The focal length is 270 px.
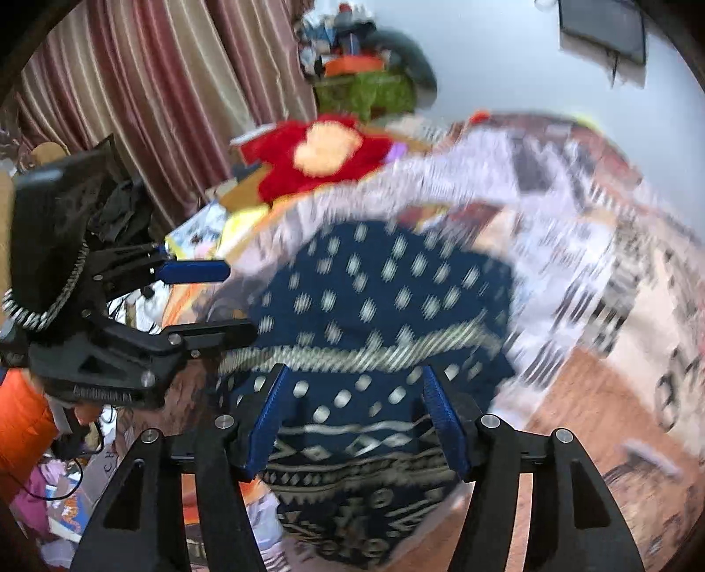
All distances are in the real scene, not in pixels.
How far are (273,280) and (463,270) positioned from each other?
0.494 ft

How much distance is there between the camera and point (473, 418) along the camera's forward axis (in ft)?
0.255

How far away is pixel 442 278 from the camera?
0.190 meters

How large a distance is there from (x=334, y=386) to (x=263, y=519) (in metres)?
0.151

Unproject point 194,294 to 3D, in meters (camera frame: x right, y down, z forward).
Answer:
(-0.182, -0.003, 0.266)

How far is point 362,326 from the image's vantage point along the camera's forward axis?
180mm

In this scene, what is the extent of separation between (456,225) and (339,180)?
0.790 feet

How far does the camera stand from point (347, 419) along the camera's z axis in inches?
5.66

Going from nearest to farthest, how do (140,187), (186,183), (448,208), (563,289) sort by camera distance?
1. (563,289)
2. (448,208)
3. (140,187)
4. (186,183)

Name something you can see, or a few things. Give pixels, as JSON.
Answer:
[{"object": "striped curtain", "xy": [146, 97]}]

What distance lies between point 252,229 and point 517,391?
320 millimetres

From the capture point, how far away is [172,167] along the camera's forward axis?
3.630ft

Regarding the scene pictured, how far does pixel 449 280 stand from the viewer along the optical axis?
0.189 meters

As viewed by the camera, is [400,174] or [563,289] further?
[400,174]

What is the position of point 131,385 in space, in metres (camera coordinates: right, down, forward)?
(-0.096, 0.038, 0.081)

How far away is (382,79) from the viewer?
1069mm

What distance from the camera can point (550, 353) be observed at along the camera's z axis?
0.677 feet
